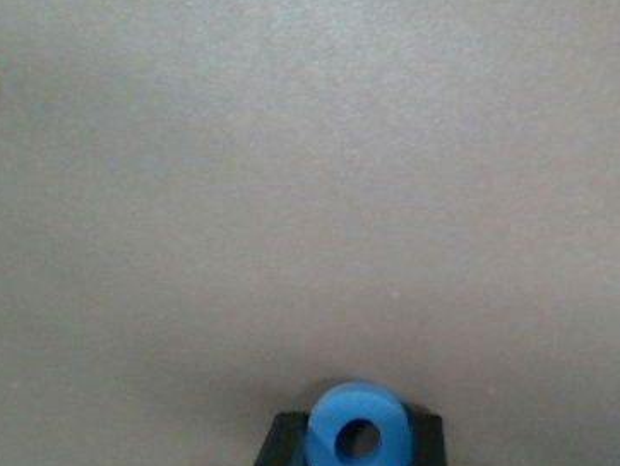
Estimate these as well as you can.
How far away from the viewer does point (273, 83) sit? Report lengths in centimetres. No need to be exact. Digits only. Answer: 16
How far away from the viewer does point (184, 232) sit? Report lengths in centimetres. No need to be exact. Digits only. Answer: 17
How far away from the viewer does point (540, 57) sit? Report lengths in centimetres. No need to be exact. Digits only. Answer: 15
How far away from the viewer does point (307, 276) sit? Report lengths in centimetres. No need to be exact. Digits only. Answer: 16
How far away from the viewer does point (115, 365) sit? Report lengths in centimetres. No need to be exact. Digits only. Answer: 17
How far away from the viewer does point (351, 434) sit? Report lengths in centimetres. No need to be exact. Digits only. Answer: 15
